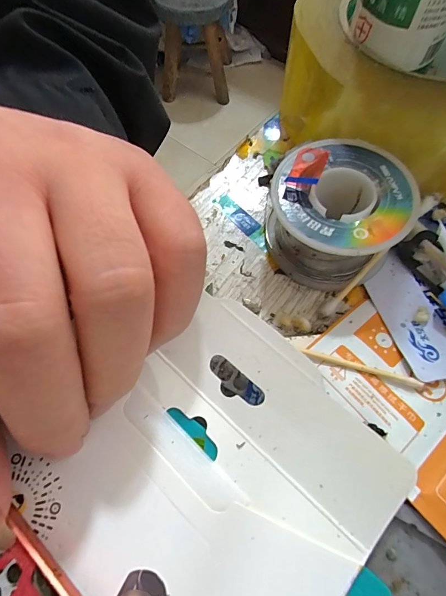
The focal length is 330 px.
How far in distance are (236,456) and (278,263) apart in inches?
3.20

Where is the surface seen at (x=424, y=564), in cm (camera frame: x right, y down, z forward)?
(6.1, 8.0, 10.1)

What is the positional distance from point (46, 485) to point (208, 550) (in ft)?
0.172

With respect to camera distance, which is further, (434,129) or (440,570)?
(434,129)

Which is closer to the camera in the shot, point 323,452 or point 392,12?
point 323,452

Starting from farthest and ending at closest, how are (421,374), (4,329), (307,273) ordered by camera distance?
(307,273)
(421,374)
(4,329)

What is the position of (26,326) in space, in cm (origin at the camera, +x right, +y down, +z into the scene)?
(-3.9, 0.6, 6.7)

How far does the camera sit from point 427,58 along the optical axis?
14.1 centimetres

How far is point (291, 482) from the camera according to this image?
0.105 m

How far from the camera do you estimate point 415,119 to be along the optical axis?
132mm

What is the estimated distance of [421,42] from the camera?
0.133 m

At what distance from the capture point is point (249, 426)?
110 mm

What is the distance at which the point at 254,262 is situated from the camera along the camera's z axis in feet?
0.498

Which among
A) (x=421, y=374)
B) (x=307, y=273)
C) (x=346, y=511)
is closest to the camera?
(x=346, y=511)

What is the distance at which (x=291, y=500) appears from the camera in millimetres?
103

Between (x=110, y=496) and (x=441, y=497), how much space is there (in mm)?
102

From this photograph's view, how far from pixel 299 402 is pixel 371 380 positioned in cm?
3.3

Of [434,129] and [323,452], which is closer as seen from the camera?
[323,452]

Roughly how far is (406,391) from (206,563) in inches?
3.36

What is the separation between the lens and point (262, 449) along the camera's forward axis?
0.356 feet

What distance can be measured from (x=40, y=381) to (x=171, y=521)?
61 mm

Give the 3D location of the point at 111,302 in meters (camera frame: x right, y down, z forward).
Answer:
(-0.024, 0.001, 0.074)

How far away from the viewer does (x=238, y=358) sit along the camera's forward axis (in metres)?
0.113
